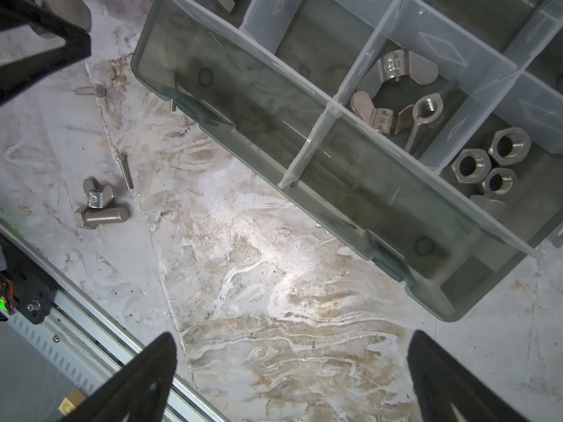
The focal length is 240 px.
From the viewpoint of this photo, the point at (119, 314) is 30.7 cm away.
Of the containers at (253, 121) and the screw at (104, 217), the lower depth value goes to the containers.
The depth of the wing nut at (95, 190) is 26.8 cm.
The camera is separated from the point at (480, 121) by 12.4 cm.
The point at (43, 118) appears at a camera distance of 28.4 cm.
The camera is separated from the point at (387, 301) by 21.4 cm.
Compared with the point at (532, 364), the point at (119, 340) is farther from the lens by 12.5 cm.
